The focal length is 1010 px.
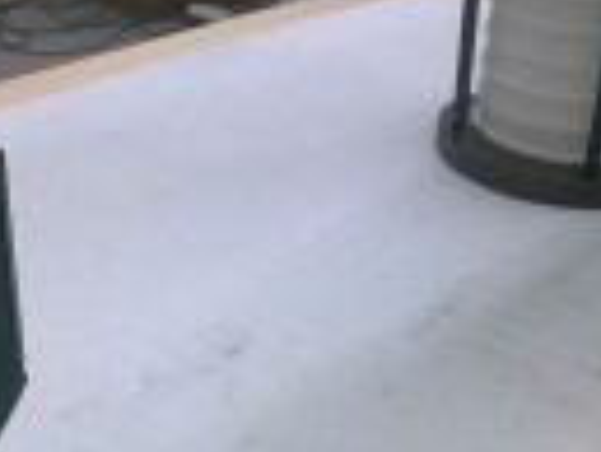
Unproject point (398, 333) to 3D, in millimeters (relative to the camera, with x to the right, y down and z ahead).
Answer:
(31, 34, 325)

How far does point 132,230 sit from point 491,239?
0.441 ft

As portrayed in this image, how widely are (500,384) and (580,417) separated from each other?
2.5 cm

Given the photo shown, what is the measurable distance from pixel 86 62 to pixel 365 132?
0.162m

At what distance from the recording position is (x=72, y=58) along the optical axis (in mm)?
2439

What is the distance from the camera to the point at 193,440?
0.274 metres

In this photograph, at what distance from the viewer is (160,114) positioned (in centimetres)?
47.8

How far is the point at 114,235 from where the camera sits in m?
0.373

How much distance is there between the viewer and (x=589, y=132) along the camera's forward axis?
411 mm

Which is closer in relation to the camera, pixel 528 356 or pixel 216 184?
pixel 528 356

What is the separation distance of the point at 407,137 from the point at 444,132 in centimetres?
2.1

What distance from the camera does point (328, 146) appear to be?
0.455 meters

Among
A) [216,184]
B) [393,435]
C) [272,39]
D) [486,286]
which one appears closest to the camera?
[393,435]

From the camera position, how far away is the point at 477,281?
0.357 metres

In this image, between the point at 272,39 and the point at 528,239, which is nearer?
the point at 528,239

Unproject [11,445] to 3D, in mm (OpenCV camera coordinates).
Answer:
(-77, 58, 268)

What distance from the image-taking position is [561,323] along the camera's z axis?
0.336 metres
